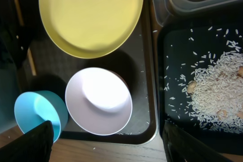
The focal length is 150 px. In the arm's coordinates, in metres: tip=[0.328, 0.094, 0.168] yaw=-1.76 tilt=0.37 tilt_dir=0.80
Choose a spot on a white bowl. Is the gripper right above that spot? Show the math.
White bowl: pixel (99, 101)
Spot straight below the gripper: (137, 79)
Offset right in the image ~ -0.074 m
Offset up in the image ~ -0.051 m
Image right, in the arm's axes = (cos(yaw), sin(yaw)) = (cos(-1.76), sin(-1.76)) = (-0.188, -0.982)
Image up, in the arm's axes = (-sin(yaw), cos(yaw)) = (0.982, -0.188)
Move = offset right * image right + offset up * image up = -0.074 * (-0.188, -0.982) + (-0.051) * (0.982, -0.188) = (-0.036, 0.082) m
New position = tip + move = (0.328, 0.094) + (-0.036, 0.082) = (0.292, 0.176) m
Length of the move = sqrt((-0.036)**2 + 0.082**2) = 0.090 m
Lined up (within 0.02 m)? 0.090 >= 0.02, so no
